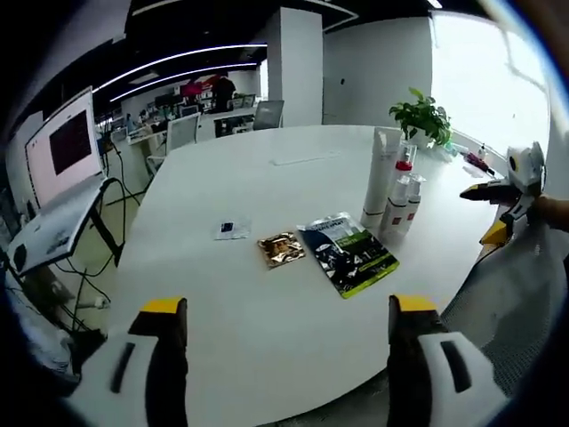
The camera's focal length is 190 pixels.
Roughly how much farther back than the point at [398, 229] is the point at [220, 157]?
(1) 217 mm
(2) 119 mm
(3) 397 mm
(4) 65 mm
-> (3) 397 mm
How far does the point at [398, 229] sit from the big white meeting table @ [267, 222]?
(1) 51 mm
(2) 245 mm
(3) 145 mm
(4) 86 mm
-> (2) 245 mm
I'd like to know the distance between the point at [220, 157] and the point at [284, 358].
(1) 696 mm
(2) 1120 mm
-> (1) 696 mm
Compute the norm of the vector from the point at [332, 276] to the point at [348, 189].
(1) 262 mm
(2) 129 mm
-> (1) 262 mm
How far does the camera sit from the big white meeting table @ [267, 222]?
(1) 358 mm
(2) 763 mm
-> (1) 358 mm
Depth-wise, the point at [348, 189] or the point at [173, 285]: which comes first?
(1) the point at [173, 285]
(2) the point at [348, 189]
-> (1) the point at [173, 285]
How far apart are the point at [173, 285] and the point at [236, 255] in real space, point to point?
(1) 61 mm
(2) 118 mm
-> (2) 118 mm
